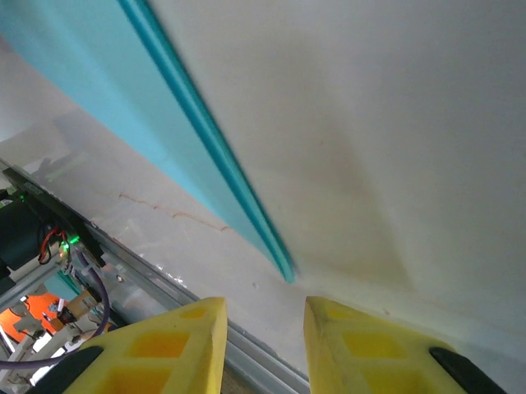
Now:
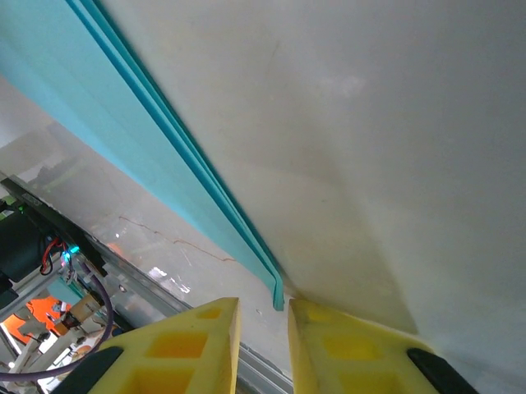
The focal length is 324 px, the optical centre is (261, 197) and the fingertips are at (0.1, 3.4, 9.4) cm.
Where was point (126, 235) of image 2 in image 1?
[125, 217]
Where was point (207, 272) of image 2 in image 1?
[207, 247]
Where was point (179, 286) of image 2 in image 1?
[178, 269]
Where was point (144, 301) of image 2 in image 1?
[141, 291]
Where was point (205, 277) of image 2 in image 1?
[205, 253]
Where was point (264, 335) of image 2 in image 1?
[261, 313]
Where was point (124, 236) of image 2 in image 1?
[123, 218]
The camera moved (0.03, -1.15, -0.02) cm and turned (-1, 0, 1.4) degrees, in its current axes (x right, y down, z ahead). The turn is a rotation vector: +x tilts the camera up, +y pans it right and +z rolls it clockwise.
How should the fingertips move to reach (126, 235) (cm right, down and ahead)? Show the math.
Match in image 1: (125, 217)
Lens distortion: small
With the camera's turn undone = (125, 217) rotated by (1, 0, -1.4) degrees = (126, 215)
Shift in y = 215 - 235 = -20 px
Pixels from centre = 215 - 197 = 18 px
Depth = (focal length · move down - pixels from centre · move ahead) / shift = (324 · (-1.15) - 18 · (-0.02)) / (-20) = (-372.6 - (-0.36)) / (-20) = -372.24 / (-20) = 18.6 cm
Right of the camera = (x - centre x) · depth / focal length = (126 - 261) · 18.6 / 324 = -7.8 cm
Down from the camera = (y - centre y) · depth / focal length = (235 - 197) · 18.6 / 324 = 2.2 cm
Offset = (right, down, depth) - fingertips = (-7.8, 2.2, 18.6) - (0.1, 3.4, 9.4) = (-7.9, -1.2, 9.2) cm
Between the fingers? no
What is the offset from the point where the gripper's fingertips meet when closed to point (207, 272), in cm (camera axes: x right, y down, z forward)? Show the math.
Match in image 1: (207, 247)
Lens distortion: small
With the camera's turn undone = (207, 247) rotated by (1, 0, -1.4) degrees = (208, 243)
Shift in y = 243 - 272 = -29 px
Pixels from centre = 243 - 197 = 46 px
Depth = (focal length · move down - pixels from centre · move ahead) / shift = (324 · (-1.15) - 46 · (-0.02)) / (-29) = (-372.6 - (-0.92)) / (-29) = -371.68 / (-29) = 12.8 cm
Right of the camera = (x - centre x) · depth / focal length = (207 - 261) · 12.8 / 324 = -2.1 cm
Down from the camera = (y - centre y) · depth / focal length = (272 - 197) · 12.8 / 324 = 3.0 cm
Offset = (right, down, depth) - fingertips = (-2.1, 3.0, 12.8) - (0.1, 3.4, 9.4) = (-2.2, -0.4, 3.4) cm
Between the fingers? no
